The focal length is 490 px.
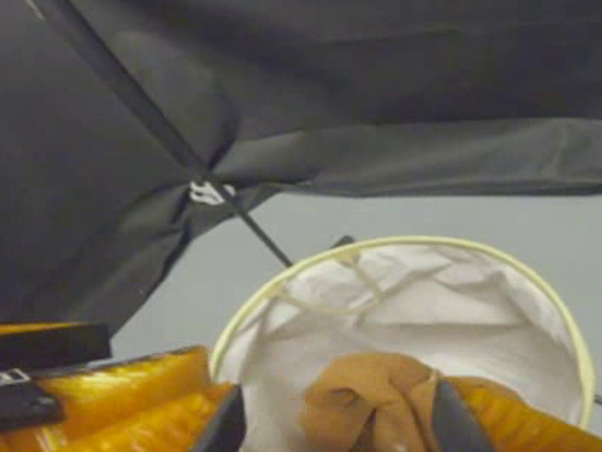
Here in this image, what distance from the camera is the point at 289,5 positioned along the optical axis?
944 mm

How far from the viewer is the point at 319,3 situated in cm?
92.1

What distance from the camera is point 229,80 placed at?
1272 millimetres

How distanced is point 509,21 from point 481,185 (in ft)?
1.842

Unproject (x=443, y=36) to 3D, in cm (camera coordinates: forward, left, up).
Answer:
(92.4, -30.8, 47.9)

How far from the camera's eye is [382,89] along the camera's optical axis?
115.9cm

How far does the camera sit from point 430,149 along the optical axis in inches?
51.66

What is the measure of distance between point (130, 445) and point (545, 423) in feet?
0.378

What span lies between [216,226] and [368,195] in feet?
1.640

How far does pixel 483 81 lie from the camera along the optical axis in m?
1.021

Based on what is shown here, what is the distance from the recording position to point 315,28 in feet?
3.300

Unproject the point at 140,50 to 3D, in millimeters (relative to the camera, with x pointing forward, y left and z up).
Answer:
(1174, 453, 553)

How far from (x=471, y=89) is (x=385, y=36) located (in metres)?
0.268

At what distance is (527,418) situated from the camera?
0.113m

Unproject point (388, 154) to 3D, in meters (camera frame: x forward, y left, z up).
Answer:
(1.384, -0.264, 0.247)

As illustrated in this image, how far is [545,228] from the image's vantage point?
1.080 m
